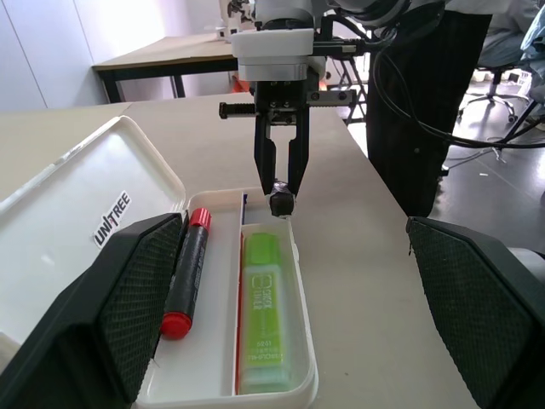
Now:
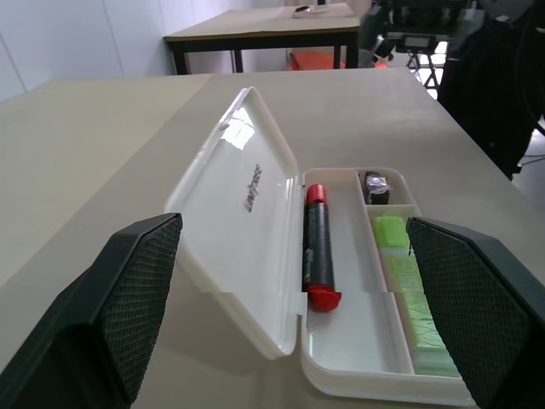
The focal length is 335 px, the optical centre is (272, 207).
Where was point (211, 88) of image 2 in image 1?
[131, 116]
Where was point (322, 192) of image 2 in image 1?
[204, 215]
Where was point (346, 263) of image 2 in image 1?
[217, 285]
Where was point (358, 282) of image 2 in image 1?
[224, 303]
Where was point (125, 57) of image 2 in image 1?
[47, 88]
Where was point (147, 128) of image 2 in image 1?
[53, 161]
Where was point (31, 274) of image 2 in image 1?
out of view
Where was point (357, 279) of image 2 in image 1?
[223, 301]
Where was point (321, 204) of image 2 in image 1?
[200, 228]
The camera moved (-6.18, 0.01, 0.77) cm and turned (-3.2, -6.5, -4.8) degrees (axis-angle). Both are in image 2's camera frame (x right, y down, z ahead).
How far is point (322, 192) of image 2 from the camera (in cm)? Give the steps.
In image 1: (204, 215)
Lens distortion: small
Corrected for the turn = (204, 215) rotated by (3.2, 6.5, 4.8) degrees = (243, 192)
Parallax in x = 243 − 322 = -79 px
Pixels from centre = 243 − 272 = -29 px
Depth = (focal length × move right − pixels from centre × move ahead) ÷ parallax = (335 × (-6.18) − (-29) × 0.77) ÷ (-79) = (-2070.3 − (-22.33)) ÷ (-79) = -2047.97 ÷ (-79) = 25.9 cm
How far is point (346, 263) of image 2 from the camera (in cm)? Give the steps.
In image 1: (217, 285)
Lens distortion: small
Corrected for the turn = (217, 285) rotated by (3.2, 6.5, 4.8) degrees = (250, 261)
Parallax in x = 250 − 346 = -96 px
Pixels from centre = 250 − 272 = -22 px
Depth = (focal length × move right − pixels from centre × move ahead) ÷ parallax = (335 × (-6.18) − (-22) × 0.77) ÷ (-96) = (-2070.3 − (-16.94)) ÷ (-96) = -2053.36 ÷ (-96) = 21.4 cm
